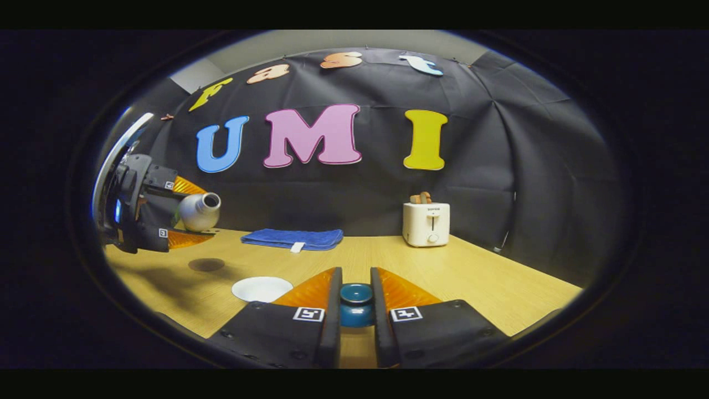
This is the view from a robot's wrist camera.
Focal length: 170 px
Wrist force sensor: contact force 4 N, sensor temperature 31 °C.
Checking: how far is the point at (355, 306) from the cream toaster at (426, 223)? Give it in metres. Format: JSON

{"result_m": 0.397}

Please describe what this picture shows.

A fisheye view shows two grippers with orange fingers, each holding an object above a wooden table, with various household items and a black backdrop bearing colourful letters behind it.

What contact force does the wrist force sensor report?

The wrist force sensor reports a contact force of 4 N.

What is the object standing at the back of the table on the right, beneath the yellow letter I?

A white toaster.

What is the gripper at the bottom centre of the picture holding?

A small, round, teal-blue object.

